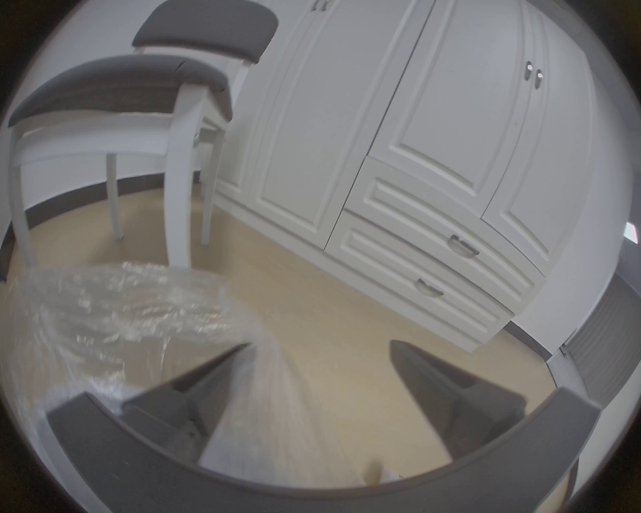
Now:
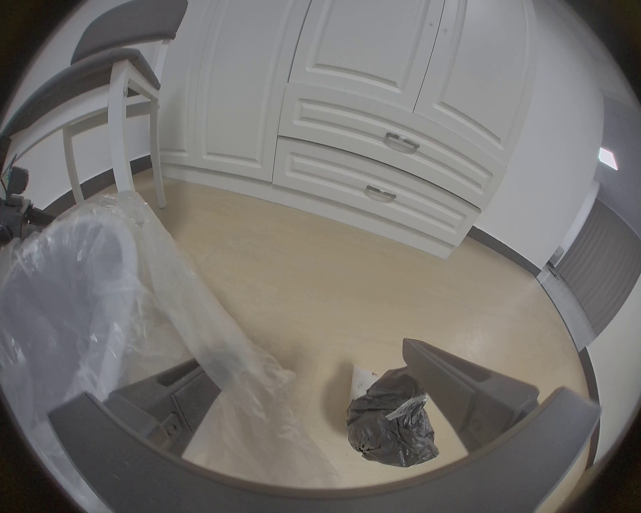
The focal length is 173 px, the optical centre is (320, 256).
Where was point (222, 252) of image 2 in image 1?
[269, 330]
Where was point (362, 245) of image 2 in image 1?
[401, 336]
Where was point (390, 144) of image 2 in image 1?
[452, 246]
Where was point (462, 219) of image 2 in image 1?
[495, 321]
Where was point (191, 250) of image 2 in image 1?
[235, 318]
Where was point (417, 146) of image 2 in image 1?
[476, 253]
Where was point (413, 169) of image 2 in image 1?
[466, 272]
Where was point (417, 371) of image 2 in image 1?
on the gripper
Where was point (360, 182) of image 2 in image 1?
[413, 274]
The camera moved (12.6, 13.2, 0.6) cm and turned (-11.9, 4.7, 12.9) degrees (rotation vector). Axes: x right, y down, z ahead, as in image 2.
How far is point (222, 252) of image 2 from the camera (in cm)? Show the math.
Same point in image 1: (269, 330)
Lens distortion: too large to triangulate
Depth ~ 40.8 cm
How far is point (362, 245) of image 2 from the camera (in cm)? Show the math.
Same point in image 1: (401, 336)
Lens distortion: too large to triangulate
Depth ~ 58.8 cm
